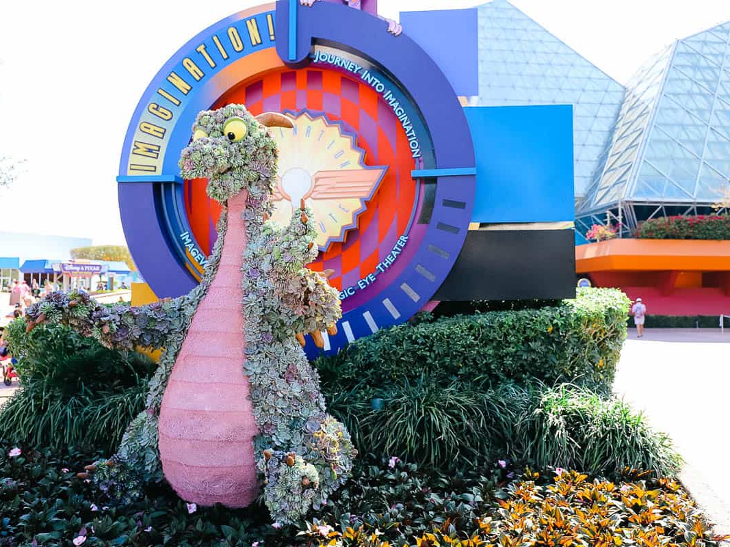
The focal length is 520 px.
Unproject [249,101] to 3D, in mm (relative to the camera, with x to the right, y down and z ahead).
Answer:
(-1255, -1870, 5733)

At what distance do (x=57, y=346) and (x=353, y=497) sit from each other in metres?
3.38

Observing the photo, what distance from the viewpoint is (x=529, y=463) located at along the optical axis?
394 centimetres

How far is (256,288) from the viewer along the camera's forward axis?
9.98 ft

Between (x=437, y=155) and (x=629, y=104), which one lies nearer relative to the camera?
(x=437, y=155)

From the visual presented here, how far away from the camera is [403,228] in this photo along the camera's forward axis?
5405 mm

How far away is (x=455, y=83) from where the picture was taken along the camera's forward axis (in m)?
5.85

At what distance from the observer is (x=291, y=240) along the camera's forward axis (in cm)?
285

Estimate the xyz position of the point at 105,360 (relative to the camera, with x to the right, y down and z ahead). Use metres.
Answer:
(-2.41, 0.81, 4.95)

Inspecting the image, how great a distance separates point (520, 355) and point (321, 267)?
2.18 metres

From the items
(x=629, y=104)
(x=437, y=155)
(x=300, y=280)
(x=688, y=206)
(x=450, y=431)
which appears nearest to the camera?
(x=300, y=280)

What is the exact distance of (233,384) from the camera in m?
2.93

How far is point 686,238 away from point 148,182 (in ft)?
68.8

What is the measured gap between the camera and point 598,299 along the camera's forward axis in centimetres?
595

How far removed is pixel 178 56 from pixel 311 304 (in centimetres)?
390

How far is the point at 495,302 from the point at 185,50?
170 inches

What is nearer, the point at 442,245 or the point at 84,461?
the point at 84,461

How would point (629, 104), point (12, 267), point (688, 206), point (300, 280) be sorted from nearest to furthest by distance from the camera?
point (300, 280), point (688, 206), point (629, 104), point (12, 267)

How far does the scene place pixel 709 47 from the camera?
28595 millimetres

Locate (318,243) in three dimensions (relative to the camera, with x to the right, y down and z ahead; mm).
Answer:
(-471, -302, 5332)

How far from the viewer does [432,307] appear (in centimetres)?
532

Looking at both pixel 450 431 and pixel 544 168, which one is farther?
pixel 544 168

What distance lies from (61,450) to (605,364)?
5.12 m
